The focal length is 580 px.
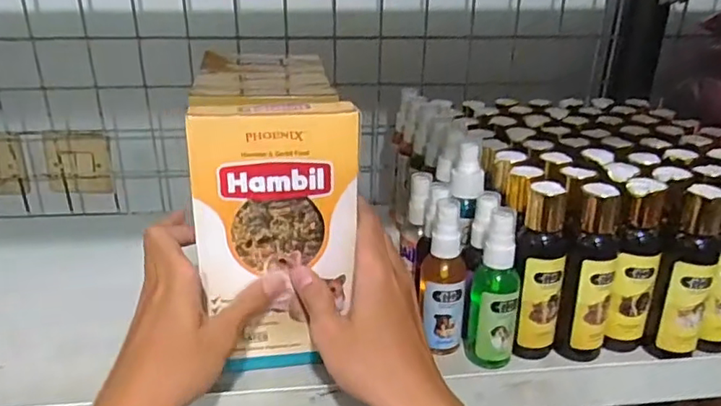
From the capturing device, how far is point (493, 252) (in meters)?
0.41

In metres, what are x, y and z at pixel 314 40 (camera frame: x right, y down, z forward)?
(-0.052, -0.184, 0.655)

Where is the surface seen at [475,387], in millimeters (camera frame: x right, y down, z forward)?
(79, 127, 401)

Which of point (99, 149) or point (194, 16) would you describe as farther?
point (99, 149)

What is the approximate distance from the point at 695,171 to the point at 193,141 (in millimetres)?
369

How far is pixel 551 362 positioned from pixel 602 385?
0.124ft

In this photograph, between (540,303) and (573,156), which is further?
(573,156)

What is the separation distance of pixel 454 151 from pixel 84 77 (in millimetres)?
433

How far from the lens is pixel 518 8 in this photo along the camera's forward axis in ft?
2.18

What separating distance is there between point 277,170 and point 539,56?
43.4cm

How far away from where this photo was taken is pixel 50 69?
2.099 ft

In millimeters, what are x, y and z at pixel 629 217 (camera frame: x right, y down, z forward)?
(193, 11, 417)

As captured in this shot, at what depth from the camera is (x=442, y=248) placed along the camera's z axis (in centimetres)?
42.0

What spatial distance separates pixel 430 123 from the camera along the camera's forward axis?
1.772 ft

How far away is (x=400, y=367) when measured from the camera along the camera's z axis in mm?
340

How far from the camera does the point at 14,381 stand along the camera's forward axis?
16.28 inches

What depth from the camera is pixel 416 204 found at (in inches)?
18.76

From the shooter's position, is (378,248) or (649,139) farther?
(649,139)

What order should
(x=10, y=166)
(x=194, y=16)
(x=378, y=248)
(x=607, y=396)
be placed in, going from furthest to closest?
(x=10, y=166), (x=194, y=16), (x=607, y=396), (x=378, y=248)

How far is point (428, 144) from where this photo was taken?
542mm

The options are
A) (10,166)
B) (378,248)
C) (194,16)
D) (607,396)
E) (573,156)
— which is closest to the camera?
(378,248)

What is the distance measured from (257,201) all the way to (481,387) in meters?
0.20

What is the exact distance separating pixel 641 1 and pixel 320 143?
0.47 meters
